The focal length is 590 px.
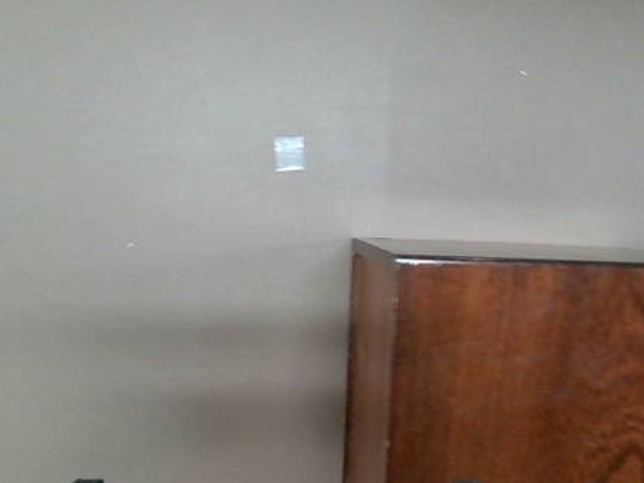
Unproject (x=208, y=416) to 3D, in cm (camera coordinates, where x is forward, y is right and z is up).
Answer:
(53.8, -10.7, -16.5)

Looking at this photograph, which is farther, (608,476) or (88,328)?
(88,328)

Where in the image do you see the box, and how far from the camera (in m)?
(566,425), 0.351 m

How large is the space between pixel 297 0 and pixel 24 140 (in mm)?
269

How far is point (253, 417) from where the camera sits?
54.2 cm

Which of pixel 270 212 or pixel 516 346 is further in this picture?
pixel 270 212

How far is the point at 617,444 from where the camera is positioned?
35.4 centimetres

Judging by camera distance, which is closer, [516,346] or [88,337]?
[516,346]

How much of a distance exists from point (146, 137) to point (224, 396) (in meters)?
0.246

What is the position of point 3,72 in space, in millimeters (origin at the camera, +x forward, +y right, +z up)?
(507, -275, 145)

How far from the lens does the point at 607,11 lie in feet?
1.813

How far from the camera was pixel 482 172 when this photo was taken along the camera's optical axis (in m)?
0.552

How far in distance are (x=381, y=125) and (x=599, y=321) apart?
0.883 ft

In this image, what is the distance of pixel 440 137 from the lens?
54.6cm

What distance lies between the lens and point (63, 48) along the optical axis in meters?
0.510

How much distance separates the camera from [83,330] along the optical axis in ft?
1.721

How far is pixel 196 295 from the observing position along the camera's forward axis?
532mm

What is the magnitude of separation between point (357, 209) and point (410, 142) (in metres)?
0.078
